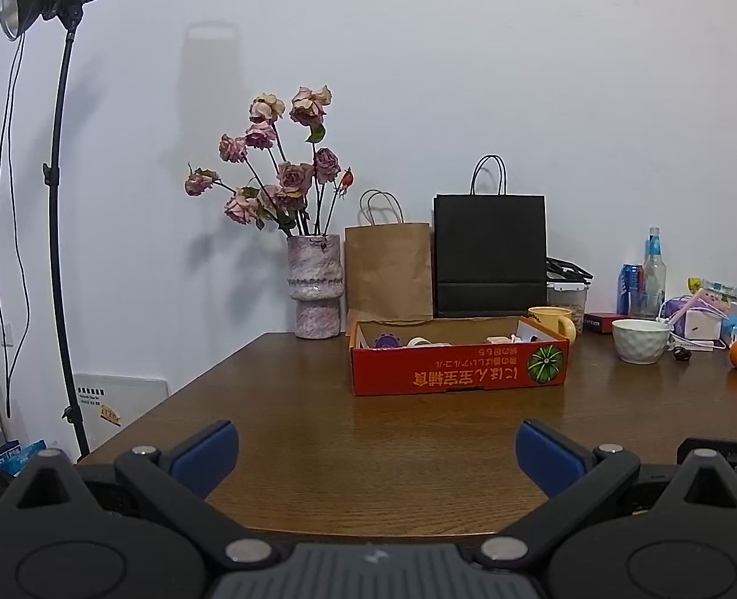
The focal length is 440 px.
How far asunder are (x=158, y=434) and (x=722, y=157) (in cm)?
150.7

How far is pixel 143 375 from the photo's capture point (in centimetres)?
120.9

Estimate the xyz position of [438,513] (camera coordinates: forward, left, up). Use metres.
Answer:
(0.325, -0.057, -0.175)

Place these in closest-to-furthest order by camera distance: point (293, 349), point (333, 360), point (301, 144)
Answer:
1. point (333, 360)
2. point (293, 349)
3. point (301, 144)

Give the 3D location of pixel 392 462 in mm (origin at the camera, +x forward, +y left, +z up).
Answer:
(421, -24, -164)

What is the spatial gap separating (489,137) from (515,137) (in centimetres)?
6.8

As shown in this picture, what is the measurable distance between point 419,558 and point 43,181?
5.429 feet

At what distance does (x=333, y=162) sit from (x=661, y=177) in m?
0.880

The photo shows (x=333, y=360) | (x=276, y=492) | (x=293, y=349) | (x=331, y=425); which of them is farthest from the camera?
(x=293, y=349)

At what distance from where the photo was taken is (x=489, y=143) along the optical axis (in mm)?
1023

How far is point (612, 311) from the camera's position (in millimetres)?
1040

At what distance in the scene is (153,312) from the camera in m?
1.178

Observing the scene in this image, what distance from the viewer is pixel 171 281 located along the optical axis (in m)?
1.159

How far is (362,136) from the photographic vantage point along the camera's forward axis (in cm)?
105.5

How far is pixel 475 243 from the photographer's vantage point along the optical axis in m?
0.952

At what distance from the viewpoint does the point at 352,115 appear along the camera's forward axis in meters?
1.050

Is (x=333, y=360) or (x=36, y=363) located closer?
(x=333, y=360)

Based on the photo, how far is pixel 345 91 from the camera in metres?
1.044

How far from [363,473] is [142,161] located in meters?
1.140

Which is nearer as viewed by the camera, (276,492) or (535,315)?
(276,492)

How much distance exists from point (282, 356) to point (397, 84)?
2.391 feet

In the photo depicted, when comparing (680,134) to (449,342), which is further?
(680,134)

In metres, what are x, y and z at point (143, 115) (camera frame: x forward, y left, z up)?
(1.105, 0.675, 0.558)
